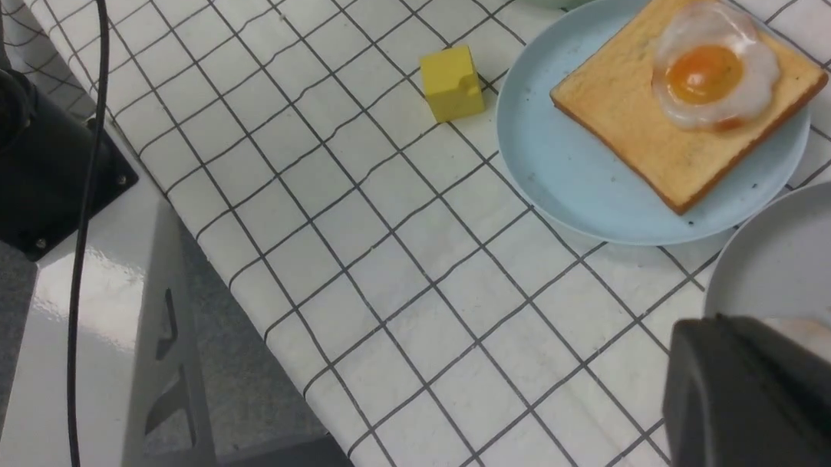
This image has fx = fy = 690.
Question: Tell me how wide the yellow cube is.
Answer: 3.8 cm

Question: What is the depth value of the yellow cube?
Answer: 46.0 cm

